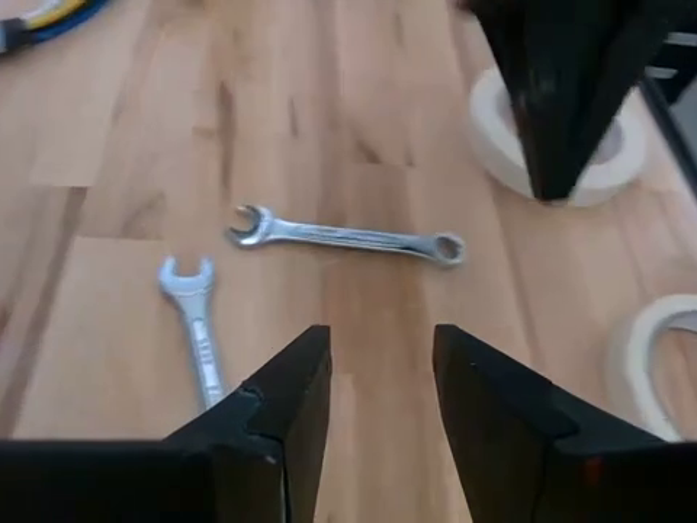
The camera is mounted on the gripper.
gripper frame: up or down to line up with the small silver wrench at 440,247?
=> Move down.
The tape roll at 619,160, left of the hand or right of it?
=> Right for the tape roll at 619,160.
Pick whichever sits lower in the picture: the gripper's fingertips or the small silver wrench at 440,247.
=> In the picture, the gripper's fingertips appear lower than the small silver wrench at 440,247.
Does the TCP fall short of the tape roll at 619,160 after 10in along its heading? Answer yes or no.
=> No
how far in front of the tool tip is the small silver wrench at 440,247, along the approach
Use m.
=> The small silver wrench at 440,247: 0.143m.
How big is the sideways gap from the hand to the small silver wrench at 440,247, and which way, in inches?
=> 1.5in to the right.
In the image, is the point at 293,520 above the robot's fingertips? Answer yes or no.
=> No.
